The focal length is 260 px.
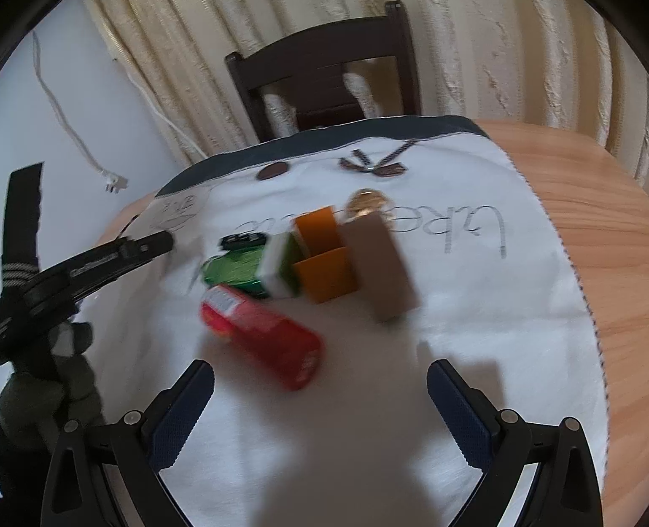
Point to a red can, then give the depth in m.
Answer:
(262,332), 0.128 m

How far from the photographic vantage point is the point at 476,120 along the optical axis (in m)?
0.31

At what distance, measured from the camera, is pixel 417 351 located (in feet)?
0.41

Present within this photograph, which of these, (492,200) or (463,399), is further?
(492,200)

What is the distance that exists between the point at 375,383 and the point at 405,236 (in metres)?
0.11

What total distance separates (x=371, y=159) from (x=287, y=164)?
104 millimetres

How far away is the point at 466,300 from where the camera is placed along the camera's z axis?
0.14 metres

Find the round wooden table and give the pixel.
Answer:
(595, 209)

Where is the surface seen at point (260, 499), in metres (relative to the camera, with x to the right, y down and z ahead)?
(-0.033, 0.119, 0.088)

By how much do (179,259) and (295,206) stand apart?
145 mm

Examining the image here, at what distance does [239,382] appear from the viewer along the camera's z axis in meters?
0.14

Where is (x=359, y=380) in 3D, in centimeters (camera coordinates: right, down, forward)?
(1.8, 6.0, 12.3)

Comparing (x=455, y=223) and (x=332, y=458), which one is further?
(x=455, y=223)

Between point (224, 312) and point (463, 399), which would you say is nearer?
point (463, 399)

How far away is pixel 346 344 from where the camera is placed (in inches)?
5.50

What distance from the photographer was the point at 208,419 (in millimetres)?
127

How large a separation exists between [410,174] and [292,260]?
0.492ft

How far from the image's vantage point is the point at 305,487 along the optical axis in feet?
0.30

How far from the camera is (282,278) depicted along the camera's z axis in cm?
16.2
